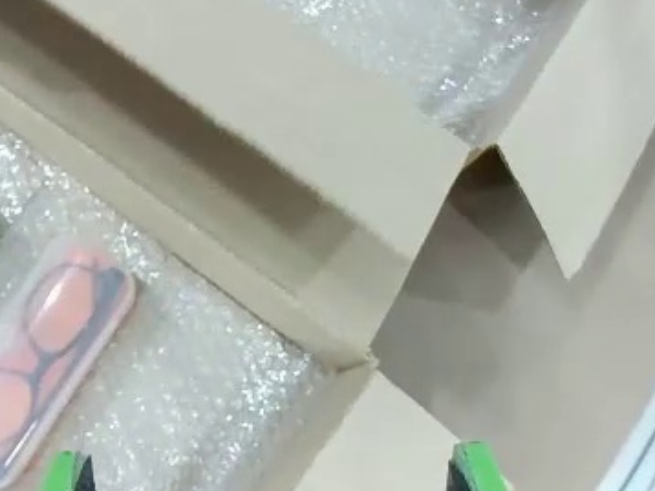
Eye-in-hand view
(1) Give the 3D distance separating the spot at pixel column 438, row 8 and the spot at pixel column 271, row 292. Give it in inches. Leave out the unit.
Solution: 10.3
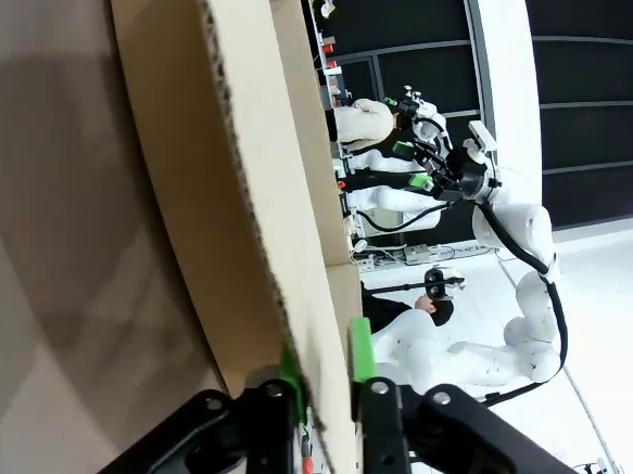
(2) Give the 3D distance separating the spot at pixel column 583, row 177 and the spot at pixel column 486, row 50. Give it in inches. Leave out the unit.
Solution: 81.8
